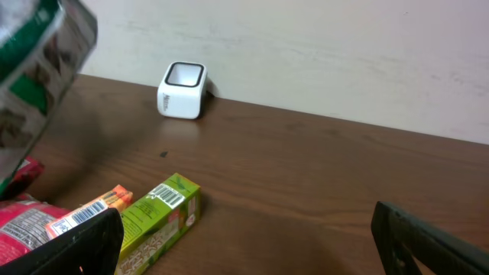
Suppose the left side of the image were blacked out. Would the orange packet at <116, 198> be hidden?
yes
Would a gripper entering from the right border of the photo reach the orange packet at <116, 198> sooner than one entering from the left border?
no
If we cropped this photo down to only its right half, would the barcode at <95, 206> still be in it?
no
